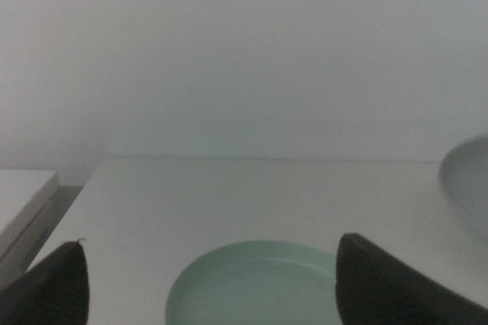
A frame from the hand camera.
Q: Along the approach vector, what's the offset from the TCP to the mint green bowl at pixel (259, 283)? In metres, please.
A: 0.219 m
Q: In the wrist camera's image, what's the vertical gap between the mint green bowl at pixel (259, 283) and the gripper's pointing direction? In metres, please.
A: 0.171 m down
Q: From the wrist camera, does the mint green bowl at pixel (259, 283) show up left or right of the gripper?
A: right
